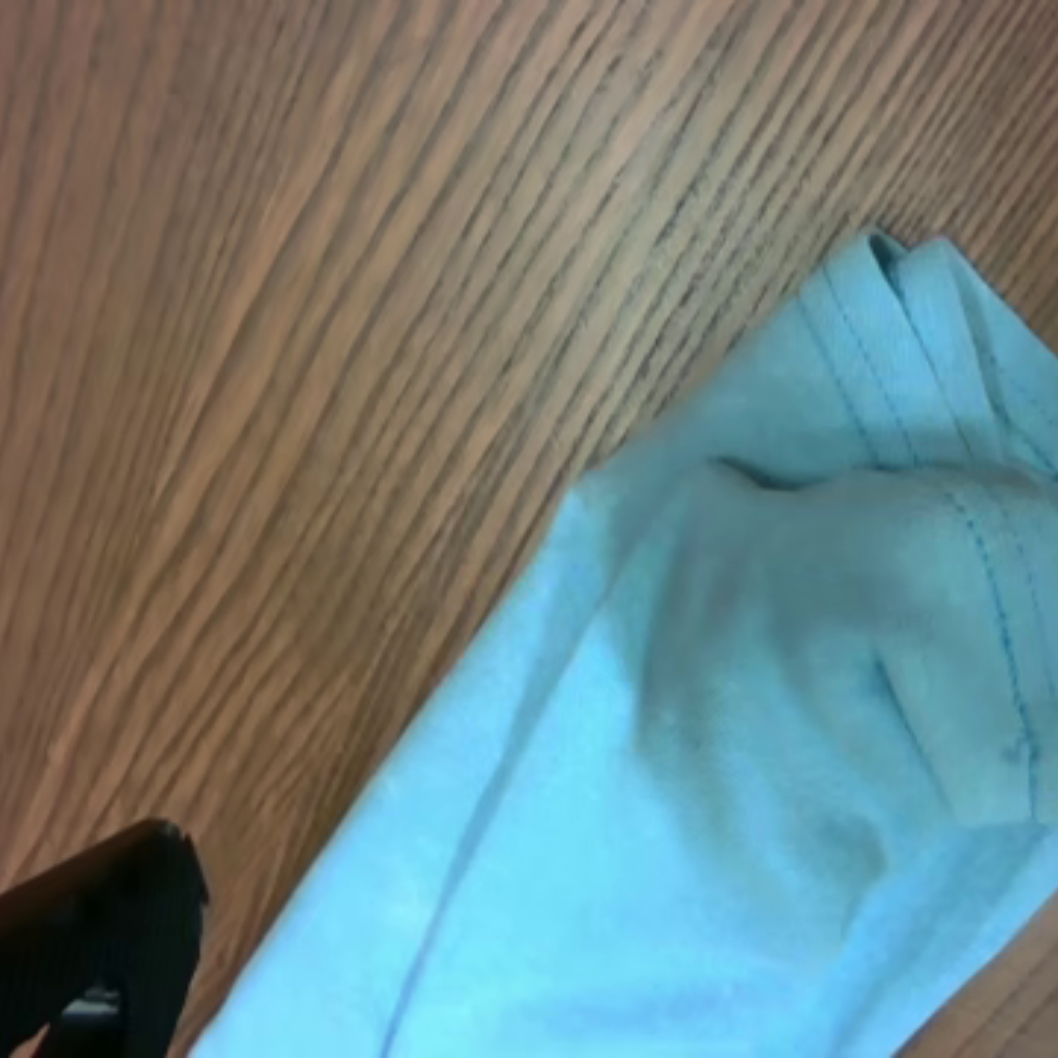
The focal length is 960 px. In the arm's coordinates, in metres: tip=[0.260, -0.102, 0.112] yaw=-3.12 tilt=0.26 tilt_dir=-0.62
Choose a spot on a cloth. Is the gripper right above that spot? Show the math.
Cloth: at (883, 621)
Spot straight below the gripper: (739, 605)
Gap right in the image ≈ 0.025 m
Gap up in the image ≈ 0.000 m
Image right, in the arm's axes = (cos(yaw), sin(yaw)) = (cos(-3.12), sin(-3.12)) = (-1.000, -0.022)
Image up, in the arm's axes = (-sin(yaw), cos(yaw)) = (0.022, -1.000)
Move = gap right · image right + gap up · image up = 0.025 · (-1.000, -0.022) + 0.000 · (0.022, -1.000) = (-0.025, -0.001) m
New position = tip + move = (0.260, -0.102) + (-0.025, -0.001) = (0.235, -0.103) m
Length of the move = √((-0.025)² + (-0.001)²) = 0.025 m
Lined up (within 0.02 m)? 0.025 ≥ 0.02, so no
